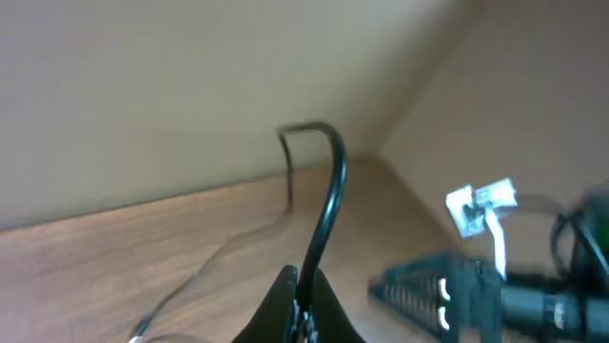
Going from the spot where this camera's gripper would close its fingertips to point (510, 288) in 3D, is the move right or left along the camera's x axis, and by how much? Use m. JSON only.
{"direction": "right", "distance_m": 0.171}

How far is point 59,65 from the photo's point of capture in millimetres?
381

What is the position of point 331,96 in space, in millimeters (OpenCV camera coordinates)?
(62, -177, 724)

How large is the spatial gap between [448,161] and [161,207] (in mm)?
788

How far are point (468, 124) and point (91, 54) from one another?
86.5cm

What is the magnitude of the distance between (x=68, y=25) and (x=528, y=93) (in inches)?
35.54

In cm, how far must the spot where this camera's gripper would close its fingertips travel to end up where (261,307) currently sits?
3.0

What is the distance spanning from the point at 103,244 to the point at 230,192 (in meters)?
0.276

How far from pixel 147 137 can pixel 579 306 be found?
59.0 cm

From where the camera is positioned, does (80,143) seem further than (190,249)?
No

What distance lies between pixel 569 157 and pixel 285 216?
2.204ft

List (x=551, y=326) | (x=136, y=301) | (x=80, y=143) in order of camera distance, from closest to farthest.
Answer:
1. (x=551, y=326)
2. (x=80, y=143)
3. (x=136, y=301)

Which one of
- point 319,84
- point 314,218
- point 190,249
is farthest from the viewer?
point 314,218

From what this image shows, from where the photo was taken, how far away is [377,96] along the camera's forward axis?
0.828 meters

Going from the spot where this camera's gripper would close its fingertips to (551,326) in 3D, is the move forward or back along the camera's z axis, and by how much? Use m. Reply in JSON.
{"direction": "forward", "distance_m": 0.142}

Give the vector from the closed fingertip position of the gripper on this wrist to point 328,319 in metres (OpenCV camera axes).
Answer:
(0.006, -0.004, -0.033)

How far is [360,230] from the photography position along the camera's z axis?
31.97 inches

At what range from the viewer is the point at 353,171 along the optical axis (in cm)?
97.7

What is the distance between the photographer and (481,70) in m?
0.807

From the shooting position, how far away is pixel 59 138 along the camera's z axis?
0.449 meters

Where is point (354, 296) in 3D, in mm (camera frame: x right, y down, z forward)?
(107, 270, 667)

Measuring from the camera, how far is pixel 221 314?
1.776ft

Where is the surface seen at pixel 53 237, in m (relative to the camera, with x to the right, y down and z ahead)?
(-0.432, 0.112, 0.524)

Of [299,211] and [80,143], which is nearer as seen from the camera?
[80,143]

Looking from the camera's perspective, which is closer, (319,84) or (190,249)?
(190,249)

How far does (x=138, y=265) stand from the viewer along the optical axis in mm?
545

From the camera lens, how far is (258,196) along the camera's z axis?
76.0cm
